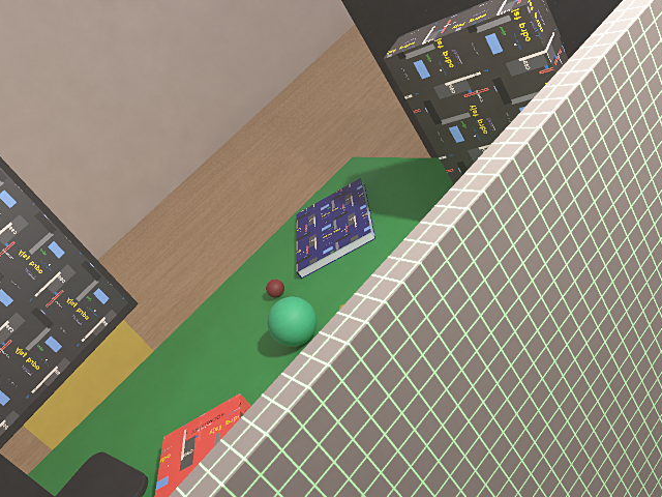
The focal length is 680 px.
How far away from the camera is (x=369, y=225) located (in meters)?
1.06

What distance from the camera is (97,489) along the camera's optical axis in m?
0.92

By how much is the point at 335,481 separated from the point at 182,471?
62.6 cm

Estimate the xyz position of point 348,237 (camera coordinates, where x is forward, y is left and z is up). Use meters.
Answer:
(1.063, -0.027, 0.017)

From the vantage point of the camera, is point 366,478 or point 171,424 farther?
point 171,424

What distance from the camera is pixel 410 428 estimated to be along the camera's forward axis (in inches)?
10.48

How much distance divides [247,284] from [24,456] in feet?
6.13

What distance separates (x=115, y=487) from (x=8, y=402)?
6.90 inches

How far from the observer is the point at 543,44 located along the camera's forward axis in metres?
0.69

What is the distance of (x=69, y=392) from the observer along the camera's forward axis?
206.9cm

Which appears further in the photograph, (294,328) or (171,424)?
(171,424)

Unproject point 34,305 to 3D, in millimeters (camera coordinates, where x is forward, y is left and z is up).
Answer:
(859, 367, -71)

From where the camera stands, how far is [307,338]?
2.986 ft

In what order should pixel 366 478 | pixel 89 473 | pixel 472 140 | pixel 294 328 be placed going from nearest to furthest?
pixel 366 478 < pixel 472 140 < pixel 294 328 < pixel 89 473

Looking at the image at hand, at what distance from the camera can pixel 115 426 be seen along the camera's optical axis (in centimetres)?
104.1

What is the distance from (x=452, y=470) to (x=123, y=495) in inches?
27.72

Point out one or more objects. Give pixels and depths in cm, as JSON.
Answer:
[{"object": "ball", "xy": [292, 321], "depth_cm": 89.3}, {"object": "book", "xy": [333, 228], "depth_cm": 111.4}]

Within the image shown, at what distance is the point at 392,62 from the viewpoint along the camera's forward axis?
0.78m
